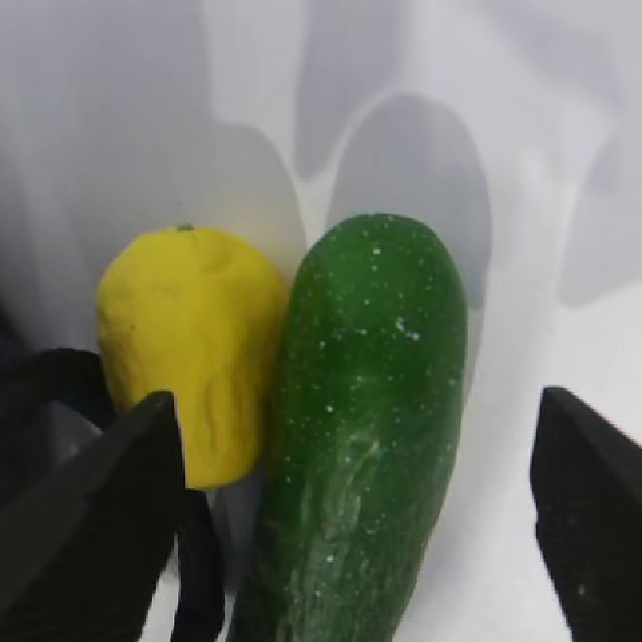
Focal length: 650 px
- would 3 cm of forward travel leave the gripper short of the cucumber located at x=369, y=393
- no
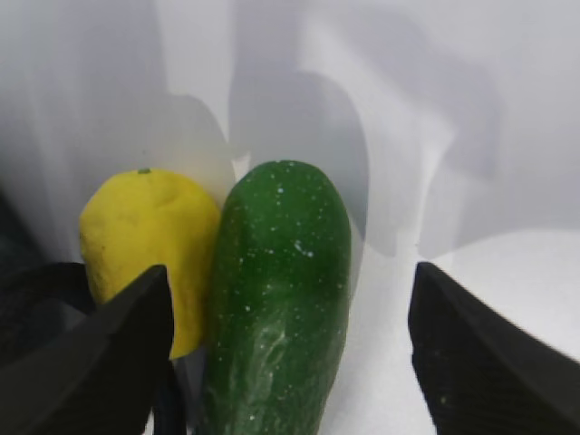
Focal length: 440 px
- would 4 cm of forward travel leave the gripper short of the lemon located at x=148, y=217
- no
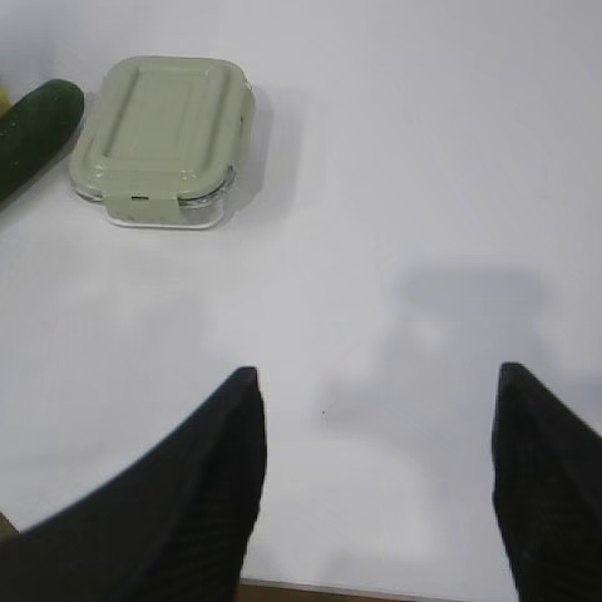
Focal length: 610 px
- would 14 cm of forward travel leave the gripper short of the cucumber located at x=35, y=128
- yes
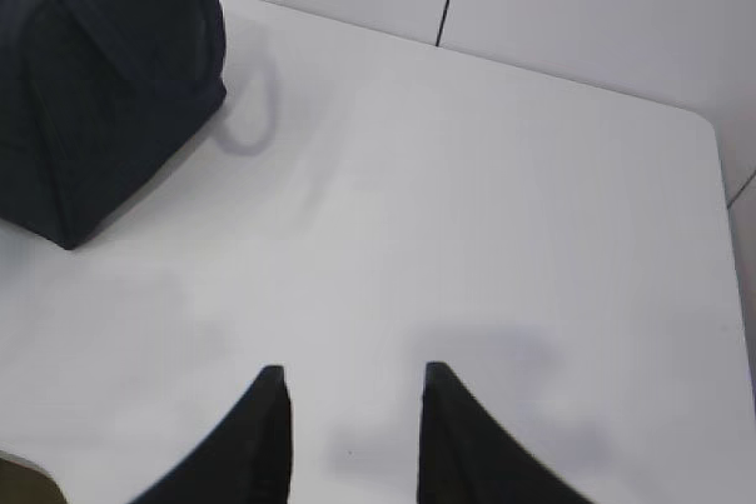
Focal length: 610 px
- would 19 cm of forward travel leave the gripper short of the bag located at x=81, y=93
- yes
